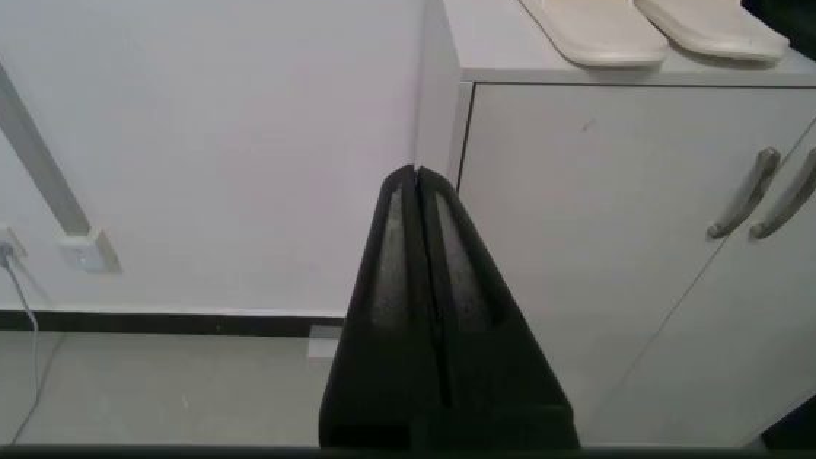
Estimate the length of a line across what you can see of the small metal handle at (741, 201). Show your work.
Real size ≈ 7.5 cm
Edges: (717, 238), (776, 151)
Size in pixels = √((776 − 717)² + (238 − 151)²) = 105 px
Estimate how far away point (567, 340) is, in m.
0.453
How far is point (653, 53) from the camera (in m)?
0.257
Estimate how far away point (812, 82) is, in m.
0.279
